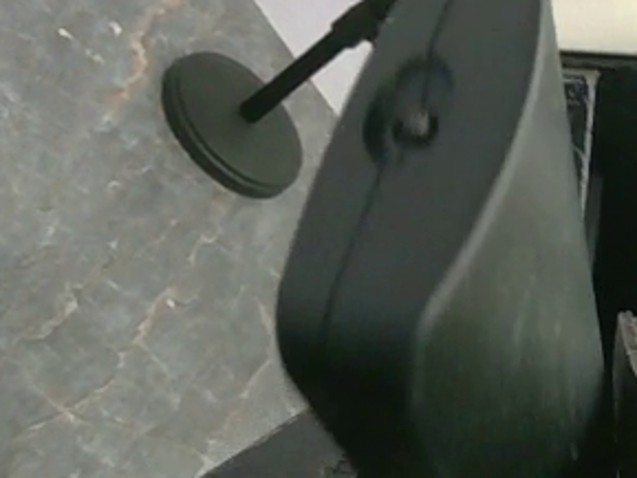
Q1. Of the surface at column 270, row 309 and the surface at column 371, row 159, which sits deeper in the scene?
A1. The surface at column 270, row 309

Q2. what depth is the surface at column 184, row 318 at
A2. Around 22.8 in

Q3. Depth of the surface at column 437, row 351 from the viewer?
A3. Around 2.4 in

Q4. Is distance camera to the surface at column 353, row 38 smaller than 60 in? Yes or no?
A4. Yes

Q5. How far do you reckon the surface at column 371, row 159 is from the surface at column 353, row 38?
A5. Around 22.8 in

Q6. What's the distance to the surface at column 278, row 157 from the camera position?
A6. Around 27.7 in

